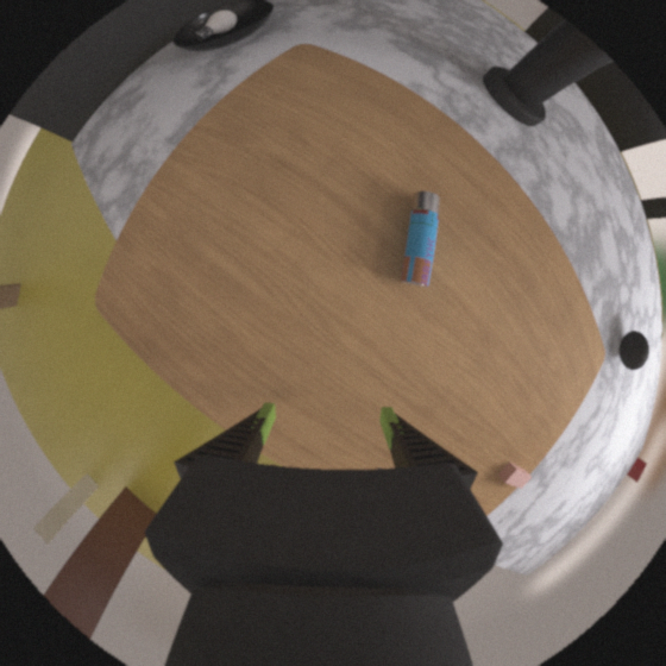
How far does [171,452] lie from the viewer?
125.7 centimetres

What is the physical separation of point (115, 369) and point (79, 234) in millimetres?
1036

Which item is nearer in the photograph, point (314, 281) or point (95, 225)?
point (314, 281)

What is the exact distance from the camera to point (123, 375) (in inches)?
45.08

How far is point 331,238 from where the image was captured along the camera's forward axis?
0.169 meters

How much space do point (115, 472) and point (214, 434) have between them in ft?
4.749

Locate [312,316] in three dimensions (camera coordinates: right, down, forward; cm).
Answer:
(-1.5, -1.2, 17.9)

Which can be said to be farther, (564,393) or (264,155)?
(564,393)

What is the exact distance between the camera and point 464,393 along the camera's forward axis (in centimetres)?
19.7

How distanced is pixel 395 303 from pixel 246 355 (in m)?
0.122

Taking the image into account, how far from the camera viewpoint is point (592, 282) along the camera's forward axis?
183 mm

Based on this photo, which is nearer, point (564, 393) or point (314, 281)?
point (314, 281)

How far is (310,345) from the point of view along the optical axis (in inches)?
7.22

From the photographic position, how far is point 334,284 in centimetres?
17.6

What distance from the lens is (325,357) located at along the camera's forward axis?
0.186 m

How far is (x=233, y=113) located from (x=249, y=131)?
32mm

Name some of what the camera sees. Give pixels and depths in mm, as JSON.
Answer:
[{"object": "block", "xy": [514, 475], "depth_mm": 205}, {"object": "battery", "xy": [421, 239], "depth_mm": 152}]

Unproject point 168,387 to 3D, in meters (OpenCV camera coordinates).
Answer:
(-0.960, 0.315, 1.168)
